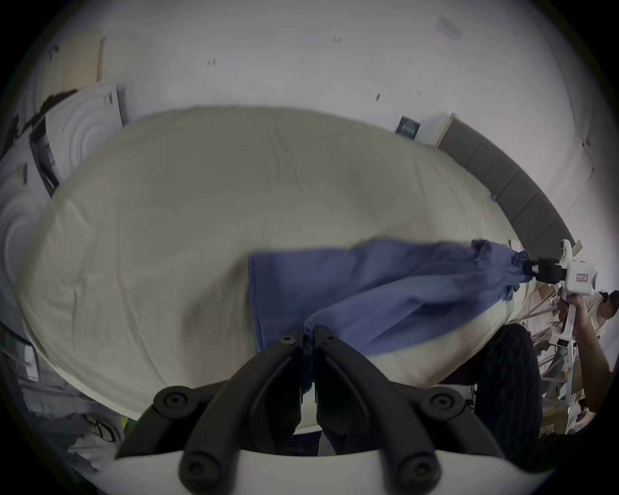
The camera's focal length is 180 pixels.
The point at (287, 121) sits 58.0 centimetres from the camera.
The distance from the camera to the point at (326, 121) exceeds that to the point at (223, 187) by 38.8 centimetres.
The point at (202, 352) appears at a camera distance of 14.9 centimetres.
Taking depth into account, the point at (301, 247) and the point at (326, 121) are 70.6 centimetres apart.
